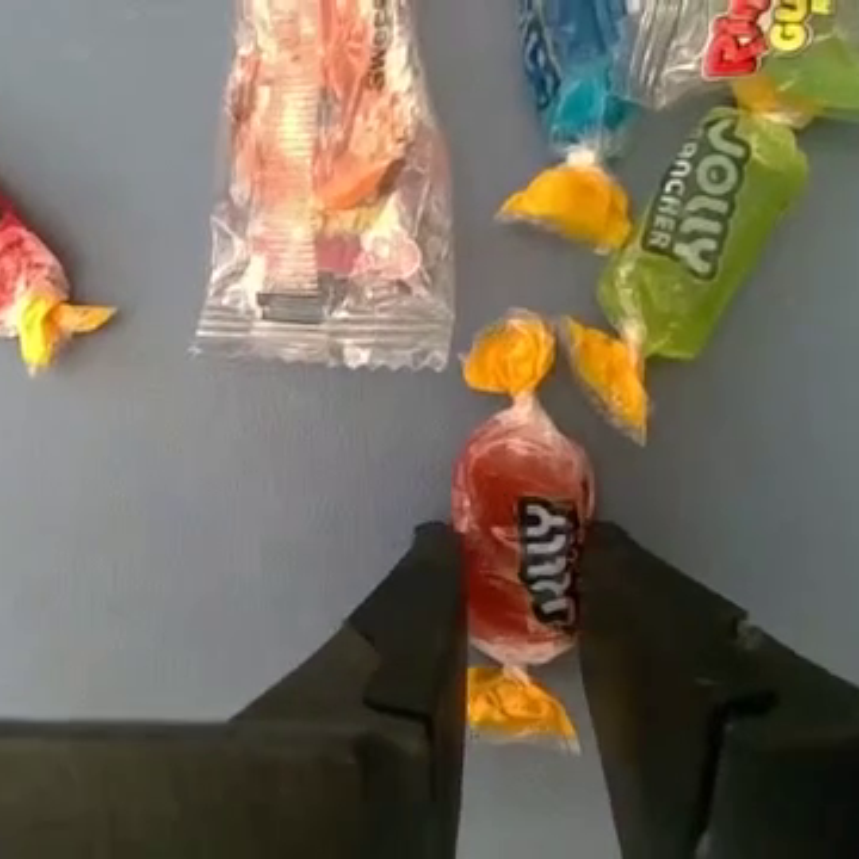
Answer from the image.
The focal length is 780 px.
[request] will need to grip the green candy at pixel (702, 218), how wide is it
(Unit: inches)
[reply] 0.7 inches
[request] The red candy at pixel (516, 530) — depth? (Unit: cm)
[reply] 10.1 centimetres
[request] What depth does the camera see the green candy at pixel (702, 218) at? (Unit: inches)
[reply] 4.0 inches
